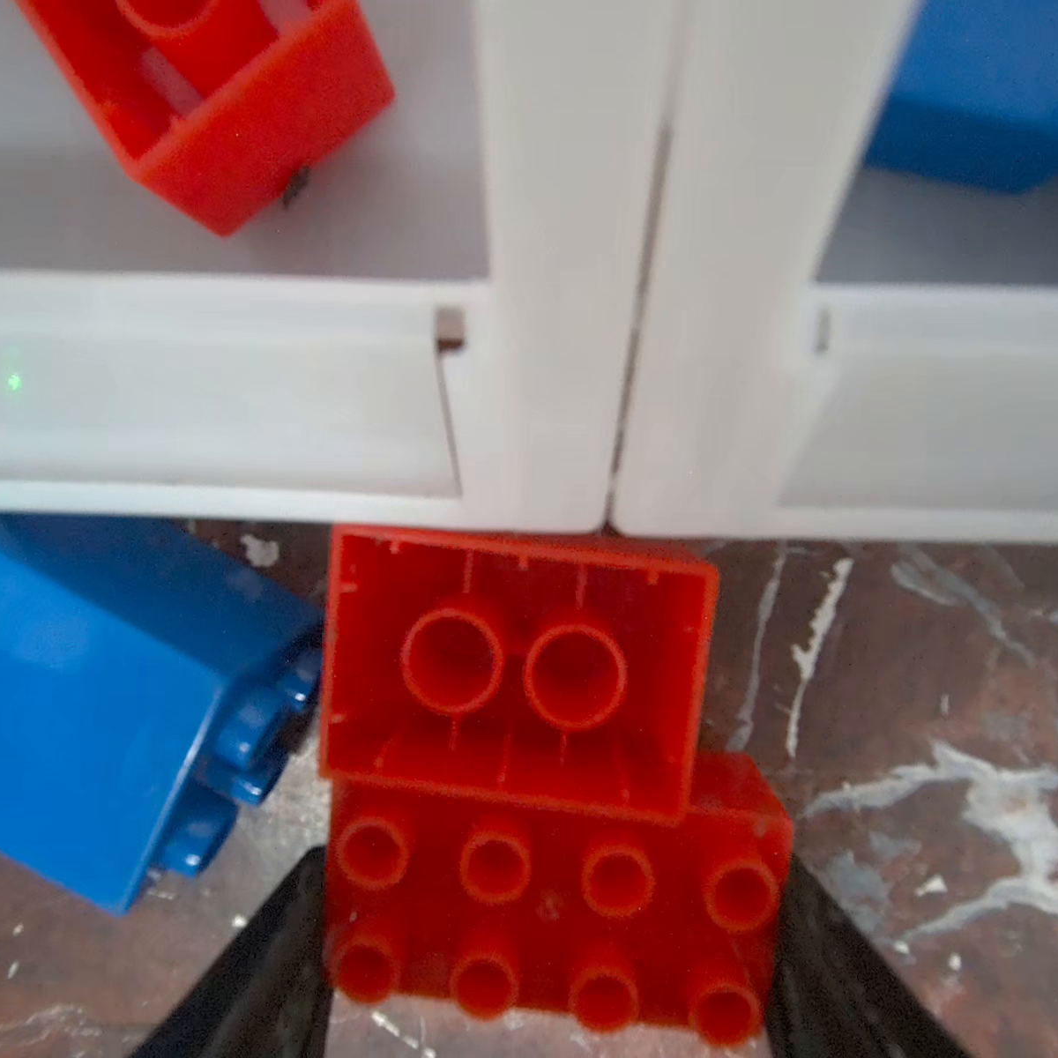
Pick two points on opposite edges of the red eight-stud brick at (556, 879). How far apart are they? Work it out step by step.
Physical span ≈ 5.9 cm
Opposite edges: (329, 854), (779, 904)
Span in pixels = sqrt((779 - 329)^2 + (904 - 854)^2) = 453 px
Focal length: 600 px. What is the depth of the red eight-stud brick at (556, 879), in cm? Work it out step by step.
Depth = focal length * physical span / span in pixels = 600 * 5.9 / 453 = 7.8 cm
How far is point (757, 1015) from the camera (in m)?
0.080
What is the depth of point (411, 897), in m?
0.082
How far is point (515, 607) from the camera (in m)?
0.085
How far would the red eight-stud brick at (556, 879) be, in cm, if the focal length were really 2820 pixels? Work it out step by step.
Depth = focal length * physical span / span in pixels = 2820 * 5.9 / 453 = 36.7 cm
